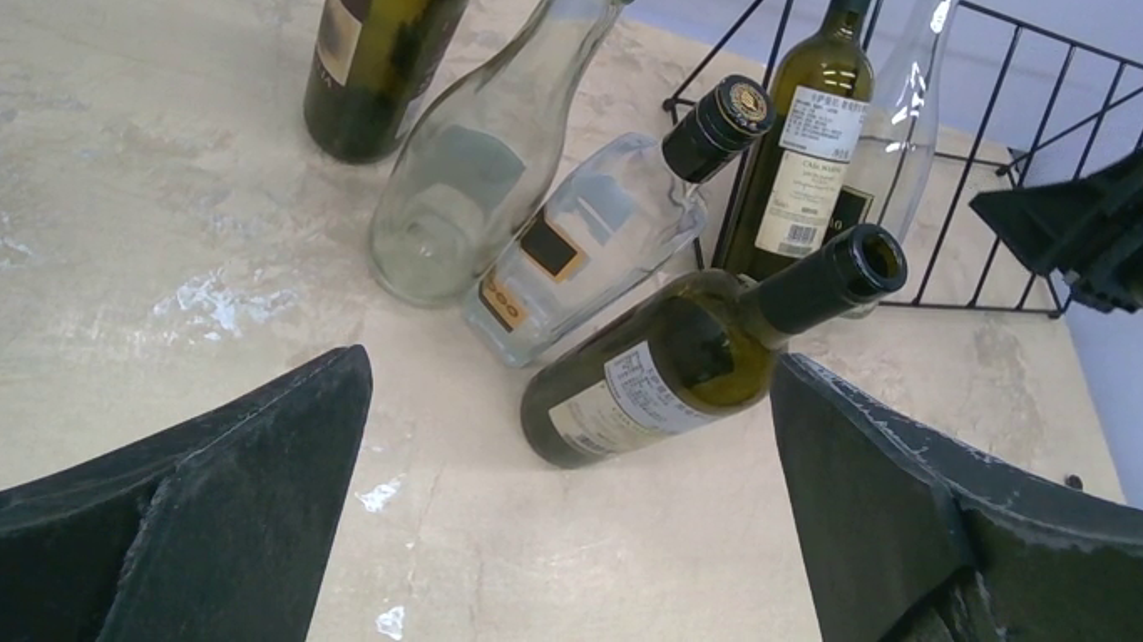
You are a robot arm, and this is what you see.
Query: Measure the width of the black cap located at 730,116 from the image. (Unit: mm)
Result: Around 28 mm
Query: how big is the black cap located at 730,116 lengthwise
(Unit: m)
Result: Around 0.054 m
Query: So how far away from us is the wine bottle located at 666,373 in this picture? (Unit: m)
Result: Around 0.348 m
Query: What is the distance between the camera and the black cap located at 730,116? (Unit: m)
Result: Around 0.299 m
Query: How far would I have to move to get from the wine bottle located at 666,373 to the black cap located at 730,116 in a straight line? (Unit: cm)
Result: Around 12.7 cm
